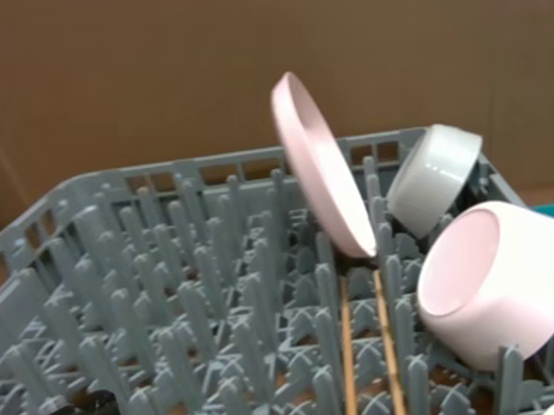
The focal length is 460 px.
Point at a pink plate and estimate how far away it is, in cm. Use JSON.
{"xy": [316, 171], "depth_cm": 34.8}
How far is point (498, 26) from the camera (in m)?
0.509
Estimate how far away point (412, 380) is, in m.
0.256
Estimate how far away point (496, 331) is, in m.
0.276
